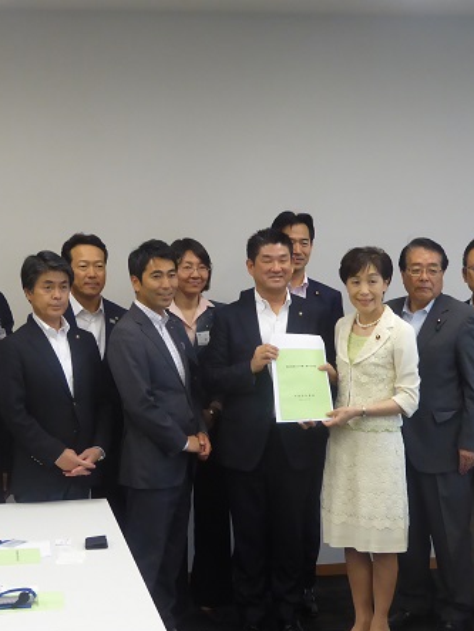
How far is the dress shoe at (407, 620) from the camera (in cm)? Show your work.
Opposite edges: (389, 617), (425, 620)
Physical size across the view: about 16.0 cm
Apparent size = sqrt((425 - 389)^2 + (620 - 617)^2) = 36 px
Focal length: about 1500 px
Depth = focal length * physical size / apparent size = 1500 * 16.0 / 36 = 666.7 cm
